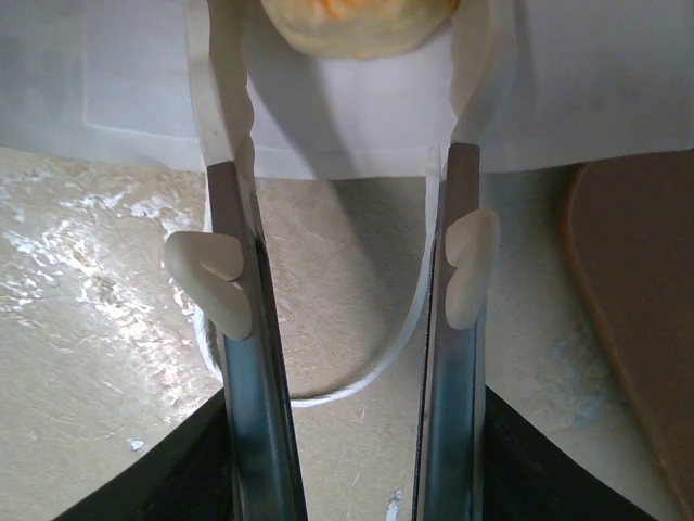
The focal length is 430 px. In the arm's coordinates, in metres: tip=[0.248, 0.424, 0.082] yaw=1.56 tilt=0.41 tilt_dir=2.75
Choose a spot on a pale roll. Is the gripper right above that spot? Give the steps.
Pale roll: at (352, 22)
Spot straight below the gripper: (326, 324)
Offset right in the picture ~ 0.006 m
Offset up in the picture ~ 0.095 m
Picture right, in the arm's axes = (cos(yaw), sin(yaw)) = (cos(1.56), sin(1.56)) = (0.011, 1.000)
Picture up, in the arm's axes = (-sin(yaw), cos(yaw)) = (-1.000, 0.011)
Move = offset right * picture right + offset up * picture up = 0.006 * (0.011, 1.000) + 0.095 * (-1.000, 0.011) = (-0.095, 0.007) m
Target = tip + move = (0.248, 0.424) + (-0.095, 0.007) = (0.153, 0.431) m
Length of the move = sqrt((-0.095)**2 + 0.007**2) = 0.095 m
Lined up (within 0.02 m)? 0.095 >= 0.02, so no
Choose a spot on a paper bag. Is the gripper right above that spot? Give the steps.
Paper bag: at (586, 76)
Spot straight below the gripper: (326, 324)
Offset right in the picture ~ 0.095 m
Offset up in the picture ~ 0.091 m
Picture right, in the arm's axes = (cos(yaw), sin(yaw)) = (cos(1.56), sin(1.56)) = (0.011, 1.000)
Picture up, in the arm's axes = (-sin(yaw), cos(yaw)) = (-1.000, 0.011)
Move = offset right * picture right + offset up * picture up = 0.095 * (0.011, 1.000) + 0.091 * (-1.000, 0.011) = (-0.090, 0.096) m
Target = tip + move = (0.248, 0.424) + (-0.090, 0.096) = (0.158, 0.520) m
Length of the move = sqrt((-0.090)**2 + 0.096**2) = 0.132 m
Lined up (within 0.02 m)? 0.132 >= 0.02, so no
